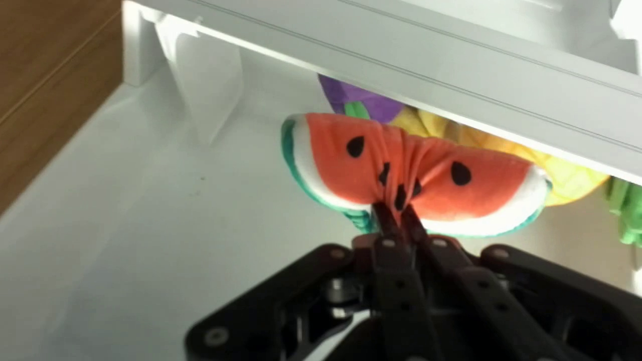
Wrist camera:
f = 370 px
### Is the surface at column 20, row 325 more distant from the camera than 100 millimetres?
yes

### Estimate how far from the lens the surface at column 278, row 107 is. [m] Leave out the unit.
0.414

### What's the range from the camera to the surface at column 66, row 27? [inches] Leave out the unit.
24.9

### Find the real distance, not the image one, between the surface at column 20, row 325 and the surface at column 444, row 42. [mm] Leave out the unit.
366

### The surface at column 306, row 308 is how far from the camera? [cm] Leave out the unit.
10.5

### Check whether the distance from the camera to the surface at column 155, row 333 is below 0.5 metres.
yes

